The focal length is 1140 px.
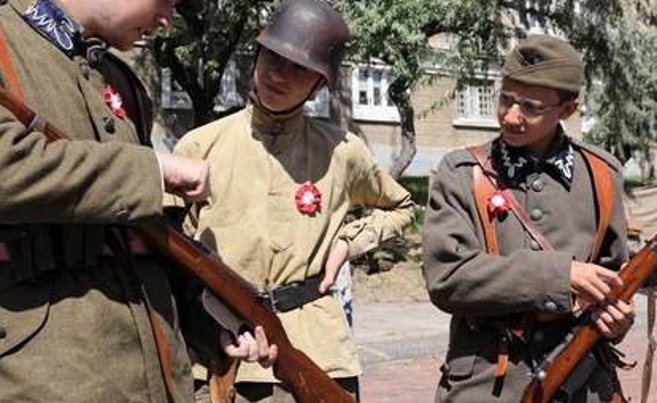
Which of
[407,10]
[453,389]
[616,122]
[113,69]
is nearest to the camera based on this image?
[113,69]

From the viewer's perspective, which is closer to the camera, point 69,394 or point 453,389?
point 69,394

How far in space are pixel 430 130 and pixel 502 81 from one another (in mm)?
27871

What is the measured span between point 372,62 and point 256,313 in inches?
537

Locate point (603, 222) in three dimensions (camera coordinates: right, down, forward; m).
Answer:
(0.90, 0.07, 3.75)

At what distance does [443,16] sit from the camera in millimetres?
15595

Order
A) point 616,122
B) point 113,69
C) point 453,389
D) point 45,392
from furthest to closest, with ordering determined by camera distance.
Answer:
point 616,122 → point 453,389 → point 113,69 → point 45,392

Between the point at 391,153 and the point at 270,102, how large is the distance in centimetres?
2538

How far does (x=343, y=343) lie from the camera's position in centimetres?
390

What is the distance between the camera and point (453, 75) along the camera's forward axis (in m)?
16.3

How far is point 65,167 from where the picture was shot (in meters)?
2.46

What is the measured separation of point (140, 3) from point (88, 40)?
16 centimetres

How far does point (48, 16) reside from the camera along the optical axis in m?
2.76

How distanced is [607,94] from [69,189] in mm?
14548

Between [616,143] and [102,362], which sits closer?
[102,362]

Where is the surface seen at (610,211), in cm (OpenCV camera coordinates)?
(93, 3, 377)

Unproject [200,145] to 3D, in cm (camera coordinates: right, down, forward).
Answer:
(-45, -20, 399)

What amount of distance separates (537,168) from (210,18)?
10.7m

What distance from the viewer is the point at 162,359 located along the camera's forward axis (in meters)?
2.78

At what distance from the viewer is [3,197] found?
2.40 meters

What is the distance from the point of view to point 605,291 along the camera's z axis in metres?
3.50

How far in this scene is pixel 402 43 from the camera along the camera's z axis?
15352 mm
